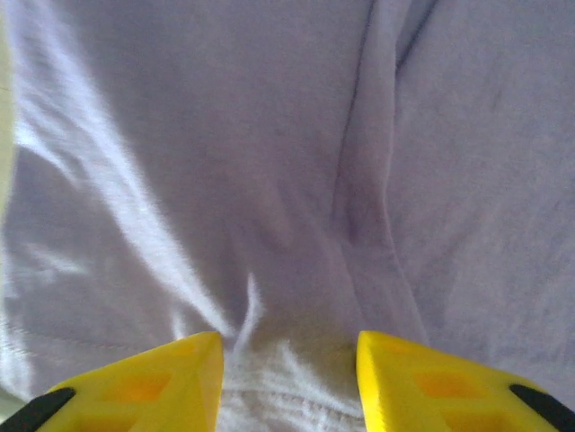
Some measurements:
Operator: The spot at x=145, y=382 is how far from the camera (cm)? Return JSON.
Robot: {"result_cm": 7.1}
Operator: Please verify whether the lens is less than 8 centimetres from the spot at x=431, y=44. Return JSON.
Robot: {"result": false}
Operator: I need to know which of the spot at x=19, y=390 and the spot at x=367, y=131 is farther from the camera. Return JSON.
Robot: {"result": "spot at x=19, y=390"}
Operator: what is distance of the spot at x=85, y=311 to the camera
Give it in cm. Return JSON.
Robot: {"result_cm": 13.1}
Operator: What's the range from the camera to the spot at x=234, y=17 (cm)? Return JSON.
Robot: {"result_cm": 10.3}
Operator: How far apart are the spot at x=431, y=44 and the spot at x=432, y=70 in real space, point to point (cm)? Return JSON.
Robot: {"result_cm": 0.8}
